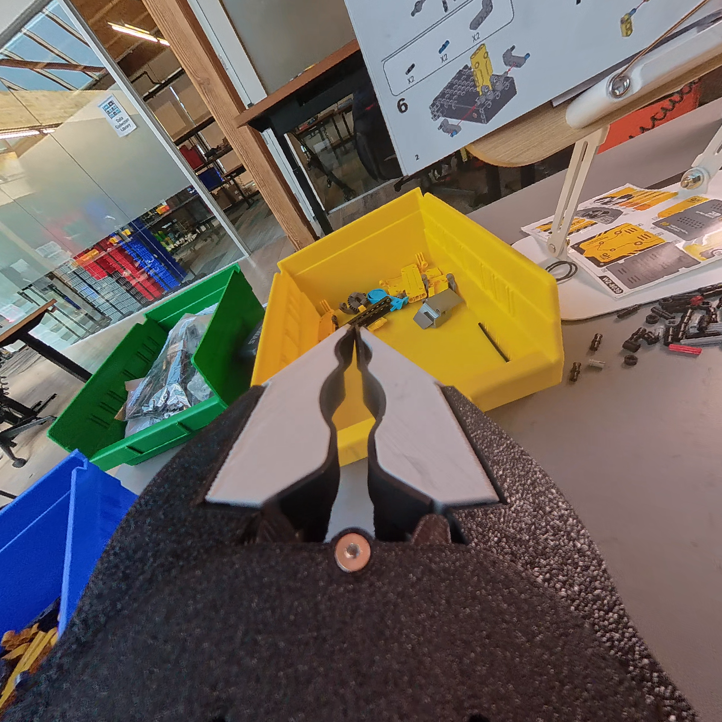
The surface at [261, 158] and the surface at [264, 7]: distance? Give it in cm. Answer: Just about 162.7 centimetres.
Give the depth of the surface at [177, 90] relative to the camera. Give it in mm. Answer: Around 4476 millimetres.
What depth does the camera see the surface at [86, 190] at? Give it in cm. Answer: Roughly 337.0 centimetres from the viewpoint.
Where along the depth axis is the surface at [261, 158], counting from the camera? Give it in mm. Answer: It's about 2070 millimetres away.
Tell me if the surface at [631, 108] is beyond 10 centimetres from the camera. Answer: yes
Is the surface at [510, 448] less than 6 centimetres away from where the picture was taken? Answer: no
